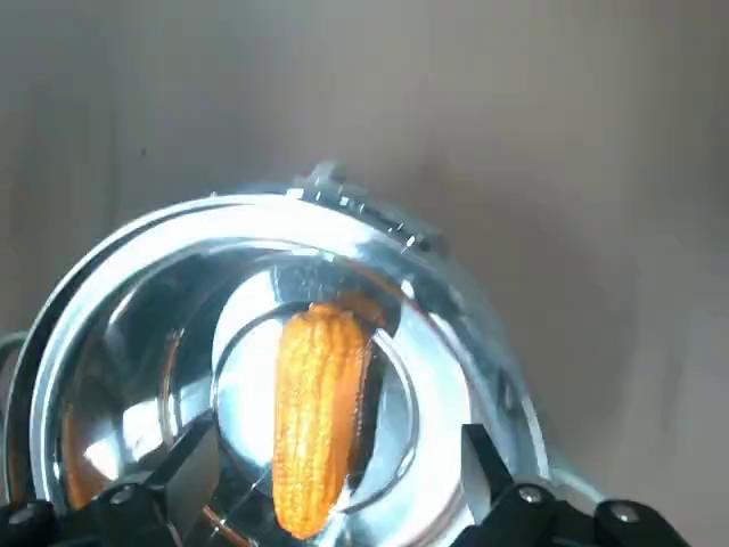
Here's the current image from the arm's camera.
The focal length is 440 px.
Is the corn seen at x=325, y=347 currently to the left of your hand?
=> Yes
Is the pot seen at x=157, y=333 currently positioned right of the claw?
=> No
Based on this camera view, which vertical direction (down or up) increases the gripper's clearance from the corn?
=> Down
